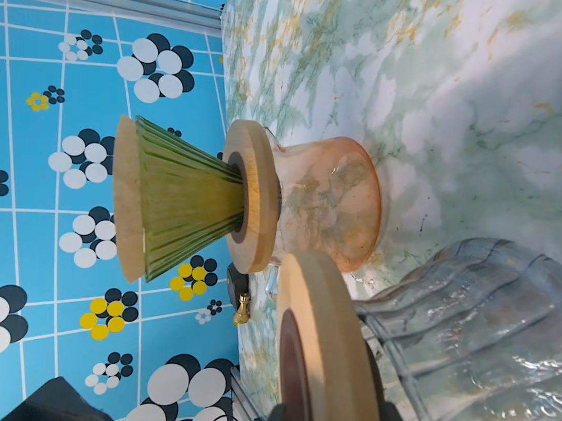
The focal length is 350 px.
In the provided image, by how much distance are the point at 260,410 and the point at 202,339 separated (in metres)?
0.245

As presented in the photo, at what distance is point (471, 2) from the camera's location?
0.174 meters

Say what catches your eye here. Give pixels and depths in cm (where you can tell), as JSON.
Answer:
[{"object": "clear ribbed glass carafe", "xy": [504, 362]}, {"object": "green ribbed dripper", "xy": [188, 203], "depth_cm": 20.6}, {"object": "amber glass carafe", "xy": [327, 208]}, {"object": "wooden collar", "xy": [343, 352], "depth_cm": 8.1}, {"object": "brown filter", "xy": [128, 197], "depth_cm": 18.8}]

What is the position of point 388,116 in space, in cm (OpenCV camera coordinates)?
(7.9, -6.3, 24.2)

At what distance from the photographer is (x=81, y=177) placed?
730mm

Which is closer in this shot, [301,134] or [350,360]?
[350,360]

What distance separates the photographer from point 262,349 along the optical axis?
0.552m

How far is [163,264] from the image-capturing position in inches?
8.24

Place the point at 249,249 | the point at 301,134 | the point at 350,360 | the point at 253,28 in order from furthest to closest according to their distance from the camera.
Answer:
the point at 253,28
the point at 301,134
the point at 249,249
the point at 350,360

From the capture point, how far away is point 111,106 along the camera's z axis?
757mm

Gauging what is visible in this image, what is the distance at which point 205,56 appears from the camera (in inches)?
32.52

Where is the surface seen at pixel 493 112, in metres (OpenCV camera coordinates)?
(0.107, -0.046, 0.162)

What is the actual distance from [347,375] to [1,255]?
782 millimetres

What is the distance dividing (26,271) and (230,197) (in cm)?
63.3

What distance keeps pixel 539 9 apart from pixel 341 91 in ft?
0.562

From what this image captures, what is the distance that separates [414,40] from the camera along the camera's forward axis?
0.703 feet

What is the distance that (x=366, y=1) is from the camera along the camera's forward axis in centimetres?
26.4

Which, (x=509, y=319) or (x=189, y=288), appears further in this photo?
(x=189, y=288)
